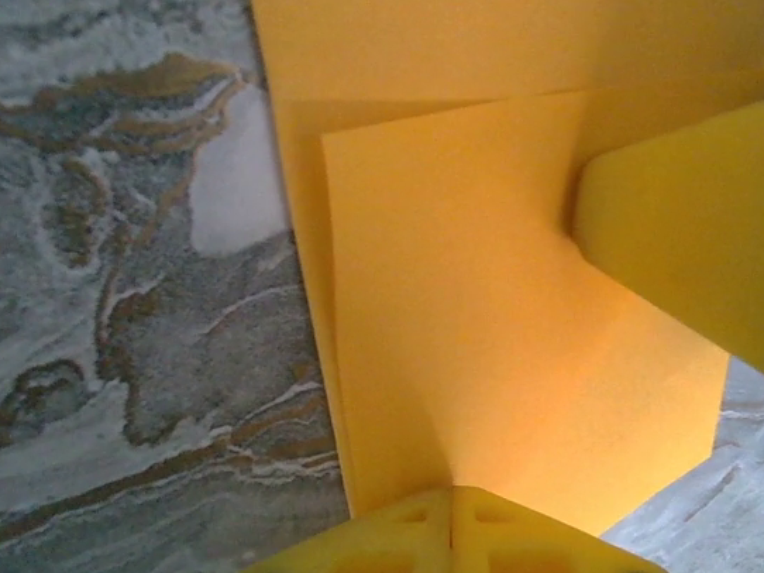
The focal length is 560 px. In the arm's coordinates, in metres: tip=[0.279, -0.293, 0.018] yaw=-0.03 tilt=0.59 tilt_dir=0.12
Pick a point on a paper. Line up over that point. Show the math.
Paper: at (491, 366)
Going straight down, the gripper lands at: (438, 510)
Offset right in the picture ~ 0.009 m
Offset up in the picture ~ 0.026 m
Picture right, in the arm's axes = (cos(yaw), sin(yaw)) = (cos(-0.03), sin(-0.03)) = (1.000, -0.030)
Picture up, in the arm's axes = (-sin(yaw), cos(yaw)) = (0.030, 1.000)
Move = offset right * picture right + offset up * picture up = 0.009 * (1.000, -0.030) + 0.026 * (0.030, 1.000) = (0.010, 0.026) m
New position = tip + move = (0.279, -0.293) + (0.010, 0.026) = (0.289, -0.267) m
Distance to move = sqrt(0.010**2 + 0.026**2) = 0.028 m
Lined up before moving (within 0.02 m)? 0.028 >= 0.02, so no
